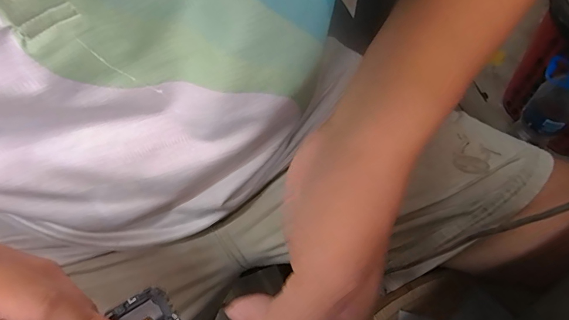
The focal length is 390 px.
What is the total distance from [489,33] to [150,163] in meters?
0.233

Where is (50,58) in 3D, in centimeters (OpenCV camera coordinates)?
(-11.6, -5.1, 20.5)

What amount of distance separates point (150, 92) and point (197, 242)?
0.172 meters

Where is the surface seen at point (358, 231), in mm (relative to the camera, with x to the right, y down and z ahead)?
(32, 31, 167)

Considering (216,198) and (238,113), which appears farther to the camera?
(216,198)

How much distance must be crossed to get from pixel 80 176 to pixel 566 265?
21.69 inches

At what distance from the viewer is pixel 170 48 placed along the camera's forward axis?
9.13 inches

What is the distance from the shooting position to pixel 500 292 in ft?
1.764

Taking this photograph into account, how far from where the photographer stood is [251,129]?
27.6 centimetres

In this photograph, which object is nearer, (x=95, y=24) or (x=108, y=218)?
(x=95, y=24)

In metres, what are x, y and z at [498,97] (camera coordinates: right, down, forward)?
(0.551, -0.161, 0.947)

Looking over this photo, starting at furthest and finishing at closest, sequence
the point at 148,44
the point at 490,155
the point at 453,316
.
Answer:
the point at 453,316 → the point at 490,155 → the point at 148,44

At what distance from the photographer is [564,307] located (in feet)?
1.554

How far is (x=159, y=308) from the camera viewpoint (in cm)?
23.9

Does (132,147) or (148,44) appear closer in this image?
(148,44)

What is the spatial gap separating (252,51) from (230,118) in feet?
0.177

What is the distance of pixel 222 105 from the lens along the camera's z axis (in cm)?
25.7

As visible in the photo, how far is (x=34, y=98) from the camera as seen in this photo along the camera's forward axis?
0.713 ft

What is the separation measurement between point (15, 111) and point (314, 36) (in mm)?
176

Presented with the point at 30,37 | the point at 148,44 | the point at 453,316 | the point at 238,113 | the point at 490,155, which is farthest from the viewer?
the point at 453,316

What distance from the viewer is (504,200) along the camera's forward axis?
0.328m

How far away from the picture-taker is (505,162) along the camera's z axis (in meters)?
0.336
